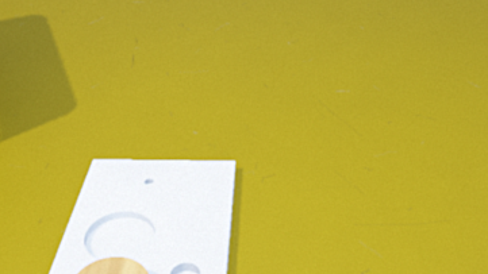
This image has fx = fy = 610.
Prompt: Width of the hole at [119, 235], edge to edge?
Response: Around 4.2 cm.

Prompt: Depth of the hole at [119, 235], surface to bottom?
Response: Around 0.6 cm.

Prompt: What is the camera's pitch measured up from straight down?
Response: Around 55°.

